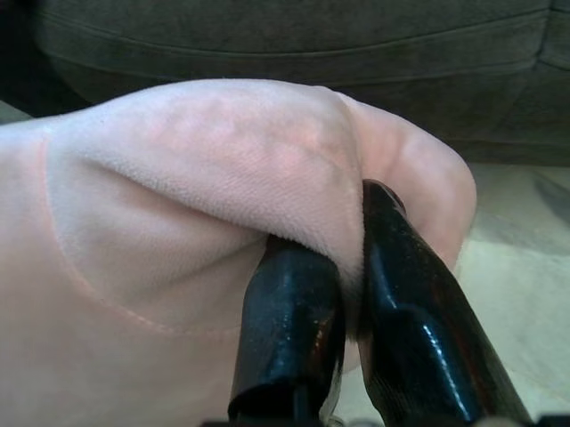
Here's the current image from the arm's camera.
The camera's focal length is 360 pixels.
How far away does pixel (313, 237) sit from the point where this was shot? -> roughly 6.2cm
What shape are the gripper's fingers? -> They are long and rounded, narrowing towards the tips.
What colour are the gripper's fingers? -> Glossy black
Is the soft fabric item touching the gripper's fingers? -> Yes, the fabric is touching the gripper's fingers.
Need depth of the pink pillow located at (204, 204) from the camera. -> roughly 6.8cm
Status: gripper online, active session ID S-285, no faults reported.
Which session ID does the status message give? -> The session ID is S-285.
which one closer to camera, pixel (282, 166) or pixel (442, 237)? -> pixel (282, 166)
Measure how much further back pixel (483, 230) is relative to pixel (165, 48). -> roughly 21.4cm
